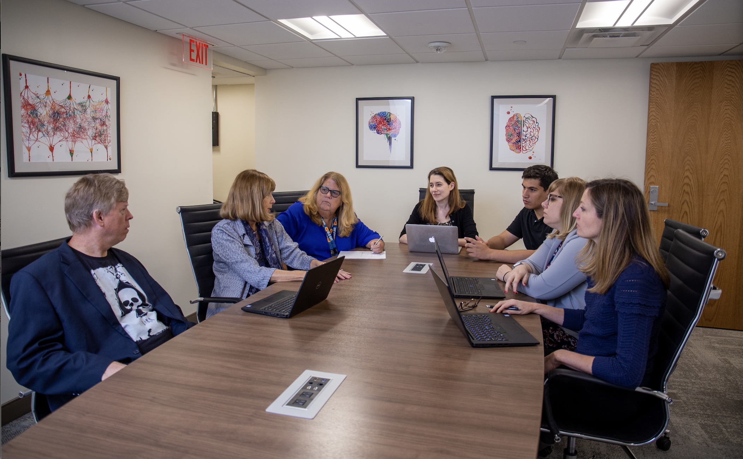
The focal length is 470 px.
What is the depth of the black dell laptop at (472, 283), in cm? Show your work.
Opposite edges: (430, 240), (502, 291)
Actual size ≈ 42.0 cm
Size in the image = sqrt((502 - 430)^2 + (291 - 240)^2) = 88 px
Depth = focal length * actual size / size in the image = 470 * 42.0 / 88 = 224.3 cm
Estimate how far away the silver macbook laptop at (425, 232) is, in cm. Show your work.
Opposite edges: (404, 235), (457, 238)
Actual size ≈ 35.9 cm
Size in the image = sqrt((457 - 404)^2 + (238 - 235)^2) = 53 px
Depth = focal length * actual size / size in the image = 470 * 35.9 / 53 = 318.4 cm
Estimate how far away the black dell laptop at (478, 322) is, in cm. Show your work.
Opposite edges: (432, 277), (539, 342)
Actual size ≈ 43.2 cm
Size in the image = sqrt((539 - 432)^2 + (342 - 277)^2) = 125 px
Depth = focal length * actual size / size in the image = 470 * 43.2 / 125 = 162.4 cm
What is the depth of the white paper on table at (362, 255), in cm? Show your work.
Opposite edges: (339, 254), (385, 255)
Actual size ≈ 30.3 cm
Size in the image = sqrt((385 - 339)^2 + (255 - 254)^2) = 46 px
Depth = focal length * actual size / size in the image = 470 * 30.3 / 46 = 309.6 cm
